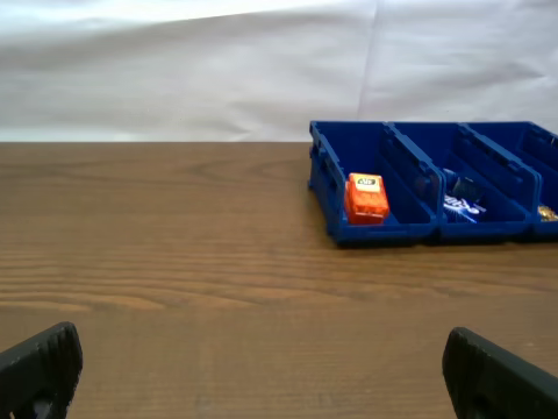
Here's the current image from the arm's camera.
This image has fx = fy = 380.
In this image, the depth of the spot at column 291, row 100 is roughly 0.573 m.
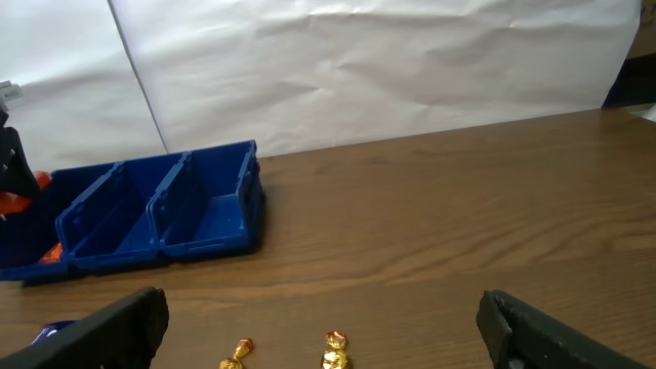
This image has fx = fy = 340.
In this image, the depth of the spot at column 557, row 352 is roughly 0.070 m.
